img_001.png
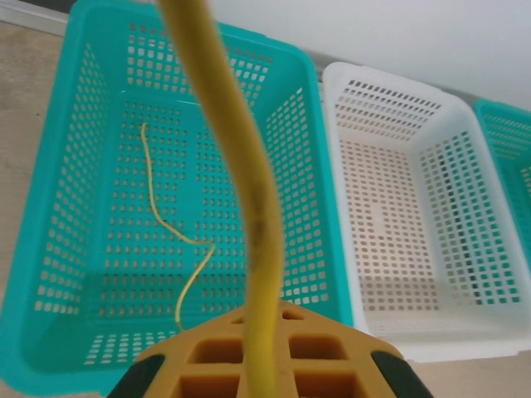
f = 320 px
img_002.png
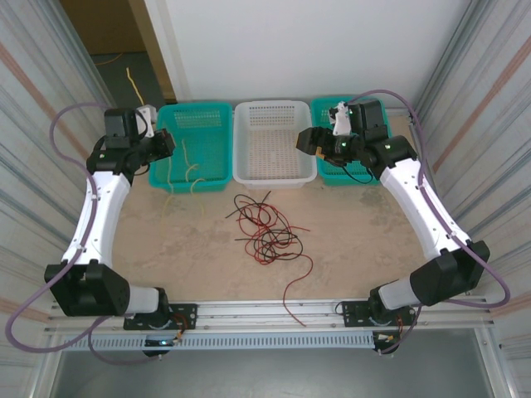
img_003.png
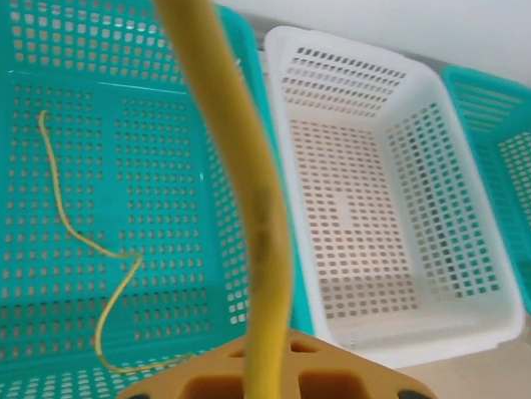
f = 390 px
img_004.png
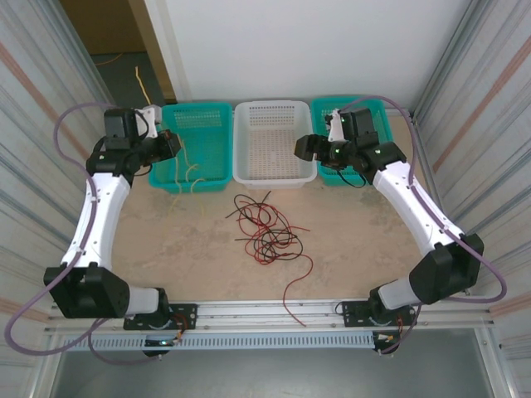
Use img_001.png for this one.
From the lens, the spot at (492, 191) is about 17.2 inches away.
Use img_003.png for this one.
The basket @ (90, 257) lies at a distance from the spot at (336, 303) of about 10.1 inches.
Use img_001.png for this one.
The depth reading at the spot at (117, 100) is 15.4 inches.
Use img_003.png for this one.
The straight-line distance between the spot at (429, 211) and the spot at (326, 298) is 7.2 inches.
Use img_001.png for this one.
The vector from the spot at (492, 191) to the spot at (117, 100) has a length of 19.9 inches.
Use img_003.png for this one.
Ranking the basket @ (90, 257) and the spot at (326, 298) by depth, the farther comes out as the spot at (326, 298).
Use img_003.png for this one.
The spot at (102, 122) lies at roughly 15.6 inches from the camera.
